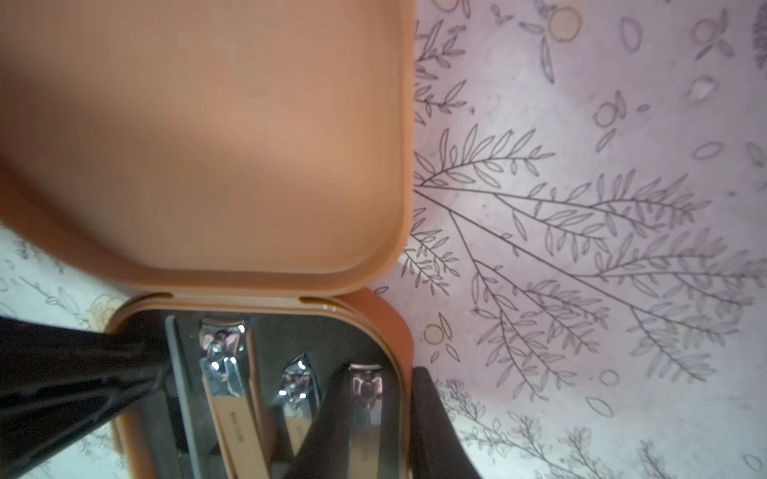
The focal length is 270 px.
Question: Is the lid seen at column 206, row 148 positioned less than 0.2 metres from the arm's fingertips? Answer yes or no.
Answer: yes

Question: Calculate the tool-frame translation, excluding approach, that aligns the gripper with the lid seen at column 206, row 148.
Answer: left 0.050 metres and up 0.074 metres

